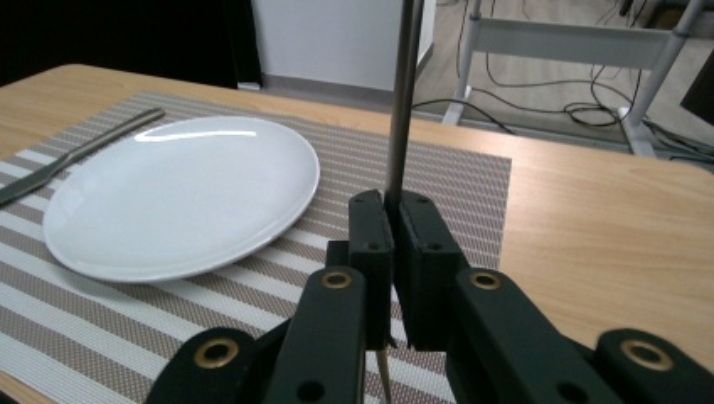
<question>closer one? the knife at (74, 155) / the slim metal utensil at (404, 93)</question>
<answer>slim metal utensil</answer>
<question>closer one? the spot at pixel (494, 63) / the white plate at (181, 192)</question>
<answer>white plate at (181, 192)</answer>
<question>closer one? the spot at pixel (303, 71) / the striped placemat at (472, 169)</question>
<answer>striped placemat at (472, 169)</answer>
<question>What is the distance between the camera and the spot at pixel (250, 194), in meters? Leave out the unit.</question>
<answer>0.295</answer>
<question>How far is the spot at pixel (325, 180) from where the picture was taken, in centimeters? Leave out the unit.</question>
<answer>31.3</answer>
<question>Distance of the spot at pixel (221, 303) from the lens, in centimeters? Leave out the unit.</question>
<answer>22.1</answer>
